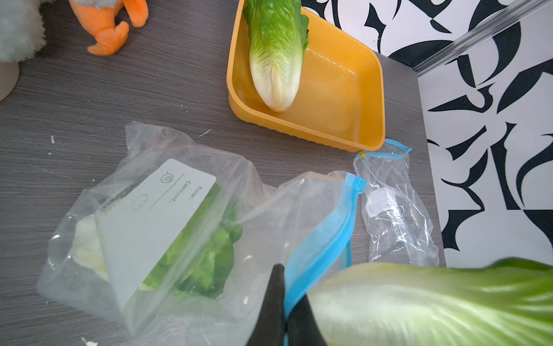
Query: Looking at this photo, is the crumpled empty plastic bag near (392, 209) or pixel (116, 120) farther from where the picture was taken?
Result: The crumpled empty plastic bag near (392, 209).
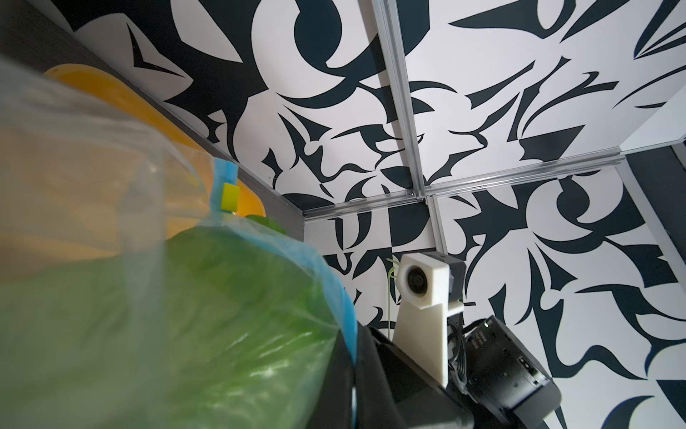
Query: Looking at this photo, is pixel (311, 211) or pixel (558, 312) farther from where the picture was taken?
Result: Pixel (311, 211).
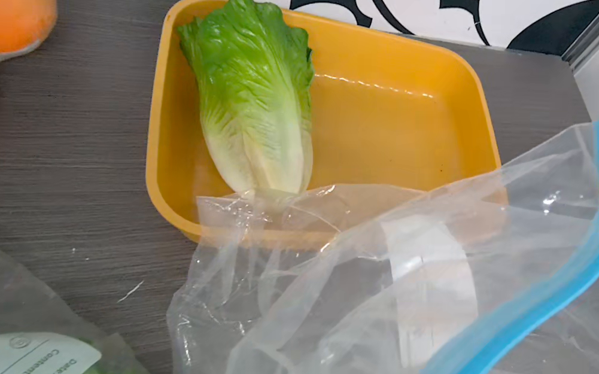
Query: Looking at this photo, is pixel (257, 109) or the tray near (400, 116) farther from where the picture was taken?
Result: The tray near (400, 116).
